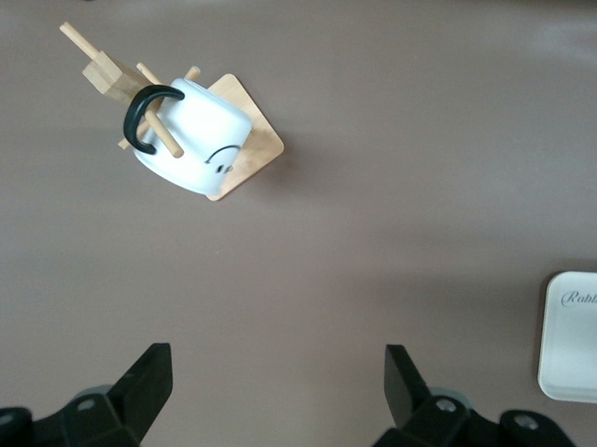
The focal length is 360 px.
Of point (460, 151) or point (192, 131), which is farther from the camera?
point (460, 151)

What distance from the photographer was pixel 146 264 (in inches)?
25.78

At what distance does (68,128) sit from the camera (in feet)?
2.119

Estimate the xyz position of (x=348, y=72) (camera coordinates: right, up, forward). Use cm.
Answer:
(7.8, 25.9, 60.0)

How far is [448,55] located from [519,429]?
622 mm

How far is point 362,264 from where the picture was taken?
624 mm

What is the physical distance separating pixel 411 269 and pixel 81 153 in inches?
24.50

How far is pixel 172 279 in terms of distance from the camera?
0.653 m

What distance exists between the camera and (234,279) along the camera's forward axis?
64.4cm

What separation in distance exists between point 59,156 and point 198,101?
1.541 feet

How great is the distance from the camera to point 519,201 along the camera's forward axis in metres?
0.596

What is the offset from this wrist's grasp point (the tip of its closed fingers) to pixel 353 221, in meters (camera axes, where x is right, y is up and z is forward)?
(0.098, 0.073, 0.456)

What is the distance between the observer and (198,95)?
0.335 m

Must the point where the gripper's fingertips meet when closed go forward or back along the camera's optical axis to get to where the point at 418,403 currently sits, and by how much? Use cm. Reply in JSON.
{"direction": "back", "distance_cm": 5.1}

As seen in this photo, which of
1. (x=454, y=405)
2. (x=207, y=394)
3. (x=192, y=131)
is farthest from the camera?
(x=207, y=394)

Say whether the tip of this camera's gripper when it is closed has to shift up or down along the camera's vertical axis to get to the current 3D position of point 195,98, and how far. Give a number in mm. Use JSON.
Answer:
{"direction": "up", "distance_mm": 182}

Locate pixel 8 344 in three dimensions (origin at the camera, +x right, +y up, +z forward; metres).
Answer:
(-0.562, -0.225, 0.689)

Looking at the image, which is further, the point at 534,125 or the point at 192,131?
the point at 534,125

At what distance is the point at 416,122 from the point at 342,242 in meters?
0.235

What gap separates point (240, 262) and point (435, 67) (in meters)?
0.464

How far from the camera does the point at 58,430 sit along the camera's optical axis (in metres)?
0.099

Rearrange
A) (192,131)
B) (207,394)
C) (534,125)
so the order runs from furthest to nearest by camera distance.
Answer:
(207,394) → (534,125) → (192,131)

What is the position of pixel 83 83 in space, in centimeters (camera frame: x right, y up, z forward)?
(-38.8, 25.7, 63.7)

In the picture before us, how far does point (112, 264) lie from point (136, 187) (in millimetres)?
149

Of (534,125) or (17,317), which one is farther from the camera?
(17,317)

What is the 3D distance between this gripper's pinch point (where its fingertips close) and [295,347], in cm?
50.5

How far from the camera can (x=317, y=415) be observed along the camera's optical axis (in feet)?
2.143
